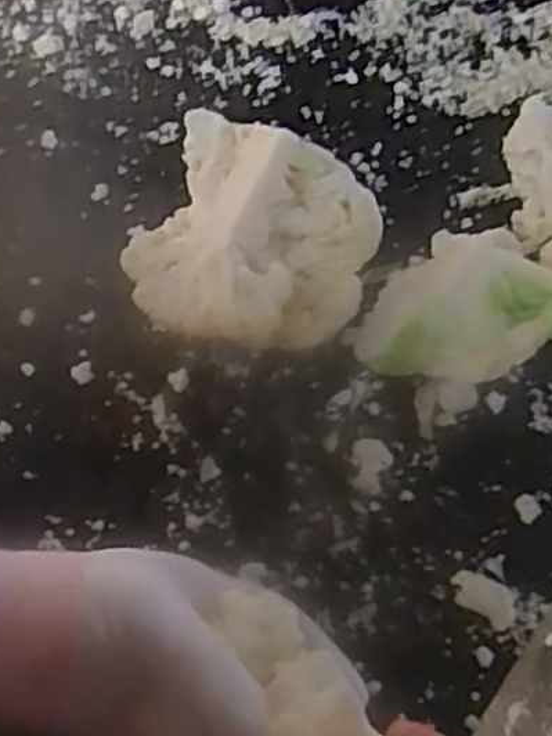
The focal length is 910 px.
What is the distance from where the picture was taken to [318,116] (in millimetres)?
580

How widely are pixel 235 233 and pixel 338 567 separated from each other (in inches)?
6.49

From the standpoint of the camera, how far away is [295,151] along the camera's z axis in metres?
0.445

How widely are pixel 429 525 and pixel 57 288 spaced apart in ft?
0.779

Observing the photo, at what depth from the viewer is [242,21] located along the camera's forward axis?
0.625 metres

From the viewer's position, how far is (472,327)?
42.0 centimetres

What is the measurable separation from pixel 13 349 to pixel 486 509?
10.01 inches

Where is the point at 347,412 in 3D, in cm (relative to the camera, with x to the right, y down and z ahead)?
(3.5, 2.4, 46.2)

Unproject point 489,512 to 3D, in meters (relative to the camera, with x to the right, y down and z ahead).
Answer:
(0.098, 0.069, 0.436)

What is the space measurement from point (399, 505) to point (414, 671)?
7.8 centimetres

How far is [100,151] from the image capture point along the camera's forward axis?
56.2 centimetres

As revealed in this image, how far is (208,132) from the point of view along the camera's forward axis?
0.480 metres

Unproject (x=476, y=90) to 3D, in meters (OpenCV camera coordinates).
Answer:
(0.121, -0.169, 0.592)

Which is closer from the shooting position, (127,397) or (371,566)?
(371,566)

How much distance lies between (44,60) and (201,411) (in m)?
0.293

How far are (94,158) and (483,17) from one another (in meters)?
0.273

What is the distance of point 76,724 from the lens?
31.3cm

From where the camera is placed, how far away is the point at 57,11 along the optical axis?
632 millimetres

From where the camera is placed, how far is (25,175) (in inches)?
21.68
